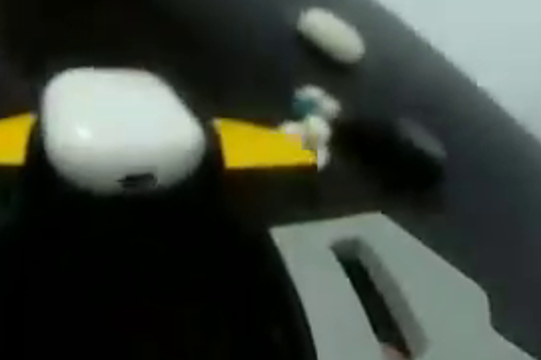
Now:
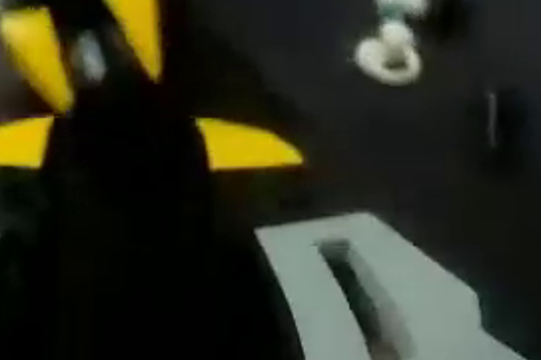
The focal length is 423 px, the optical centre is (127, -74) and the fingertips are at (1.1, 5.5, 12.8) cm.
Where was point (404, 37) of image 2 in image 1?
[321, 131]
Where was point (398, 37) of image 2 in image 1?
[316, 128]
